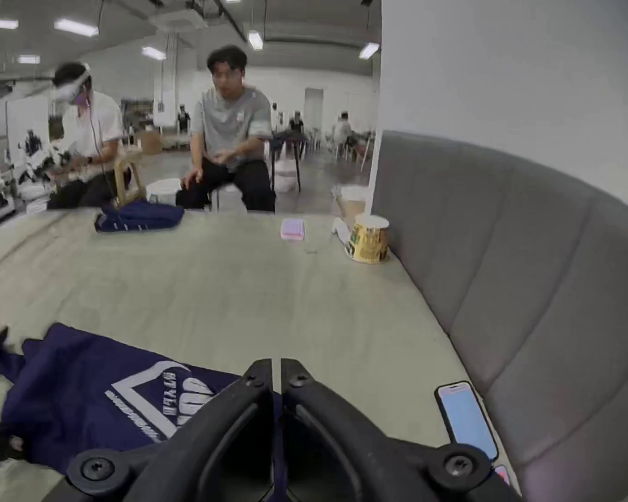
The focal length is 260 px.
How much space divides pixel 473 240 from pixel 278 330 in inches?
15.94

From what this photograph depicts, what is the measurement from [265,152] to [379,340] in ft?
4.383

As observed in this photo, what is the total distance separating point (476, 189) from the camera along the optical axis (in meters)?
0.420

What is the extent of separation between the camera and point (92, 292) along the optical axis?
1.451 ft

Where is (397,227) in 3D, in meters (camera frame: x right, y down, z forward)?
(0.260, -0.071, 0.773)

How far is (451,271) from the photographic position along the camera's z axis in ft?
1.637

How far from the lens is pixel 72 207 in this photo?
95.6 centimetres

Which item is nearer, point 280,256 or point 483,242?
point 483,242

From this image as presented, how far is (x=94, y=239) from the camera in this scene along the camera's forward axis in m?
0.657

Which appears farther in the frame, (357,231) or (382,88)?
(382,88)

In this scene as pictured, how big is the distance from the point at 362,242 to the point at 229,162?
97.4cm

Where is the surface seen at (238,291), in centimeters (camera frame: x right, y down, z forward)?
(-16.7, 9.0, 54.8)

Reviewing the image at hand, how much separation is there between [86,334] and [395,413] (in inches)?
21.71

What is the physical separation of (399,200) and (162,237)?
0.759m

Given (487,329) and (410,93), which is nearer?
(487,329)

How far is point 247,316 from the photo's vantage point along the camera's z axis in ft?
1.576

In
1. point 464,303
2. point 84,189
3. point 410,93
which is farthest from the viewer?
point 84,189

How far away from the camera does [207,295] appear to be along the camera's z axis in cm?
51.7

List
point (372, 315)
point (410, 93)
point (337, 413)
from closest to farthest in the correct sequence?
point (337, 413)
point (372, 315)
point (410, 93)

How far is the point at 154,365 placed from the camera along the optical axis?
318 mm

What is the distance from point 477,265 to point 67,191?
1.807 m

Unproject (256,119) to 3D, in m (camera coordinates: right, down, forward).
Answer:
(-0.282, -0.687, 1.198)

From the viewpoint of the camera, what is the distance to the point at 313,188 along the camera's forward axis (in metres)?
3.633
